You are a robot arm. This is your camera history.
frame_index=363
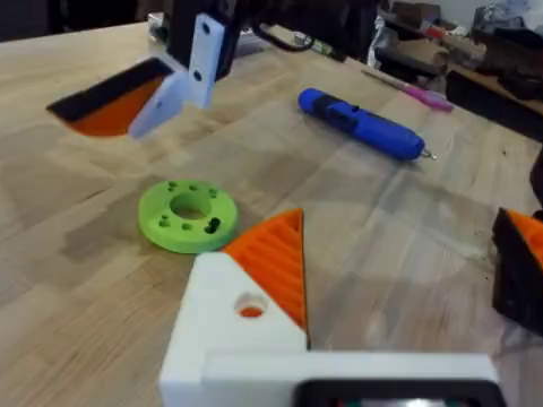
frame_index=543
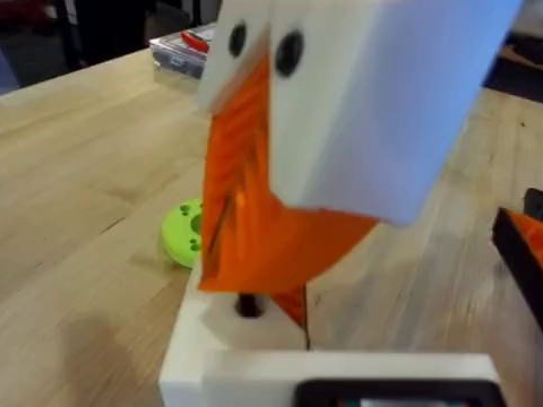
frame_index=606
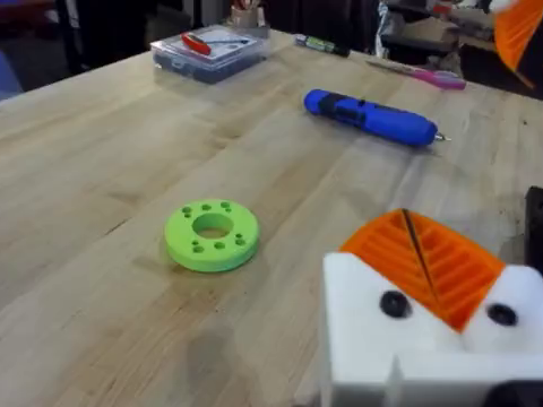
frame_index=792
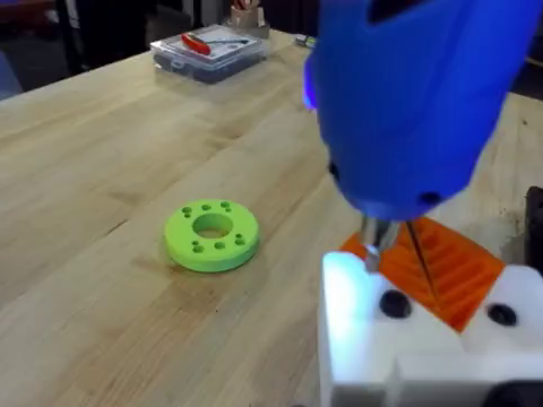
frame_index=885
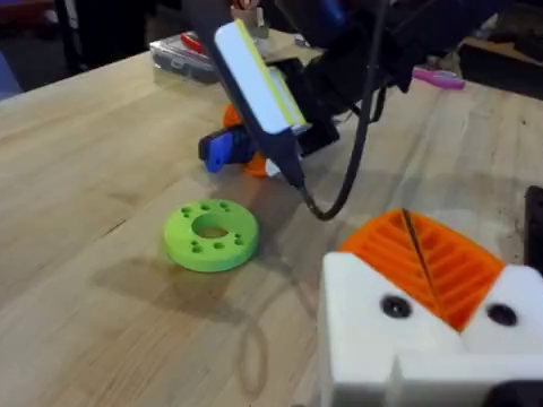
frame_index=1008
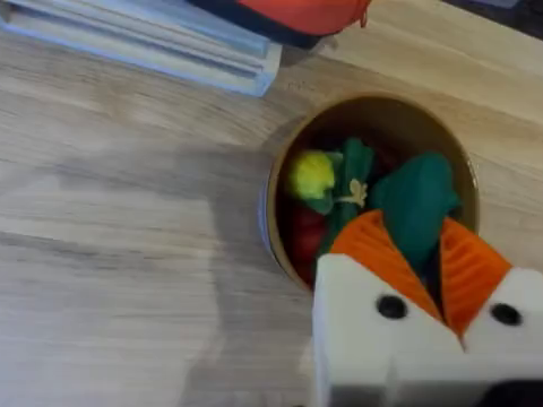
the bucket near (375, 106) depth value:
10in
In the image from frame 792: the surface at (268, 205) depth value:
18in
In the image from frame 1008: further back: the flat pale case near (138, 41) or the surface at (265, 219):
The flat pale case near (138, 41)
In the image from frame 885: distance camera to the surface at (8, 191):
18in
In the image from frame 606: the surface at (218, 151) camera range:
21in
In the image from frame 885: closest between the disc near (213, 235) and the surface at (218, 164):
The disc near (213, 235)
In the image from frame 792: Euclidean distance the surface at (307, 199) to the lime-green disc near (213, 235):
5in
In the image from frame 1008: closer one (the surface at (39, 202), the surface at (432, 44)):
The surface at (39, 202)
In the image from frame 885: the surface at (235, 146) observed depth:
19in
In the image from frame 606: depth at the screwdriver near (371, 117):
24in
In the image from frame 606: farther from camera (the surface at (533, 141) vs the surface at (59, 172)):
The surface at (533, 141)
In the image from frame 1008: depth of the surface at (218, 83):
13in
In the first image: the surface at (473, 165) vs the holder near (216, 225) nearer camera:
The holder near (216, 225)
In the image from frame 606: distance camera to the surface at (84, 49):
106in
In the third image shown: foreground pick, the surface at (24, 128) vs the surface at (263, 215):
The surface at (263, 215)
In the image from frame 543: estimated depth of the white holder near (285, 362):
4in
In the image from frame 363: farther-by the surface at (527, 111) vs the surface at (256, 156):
48in
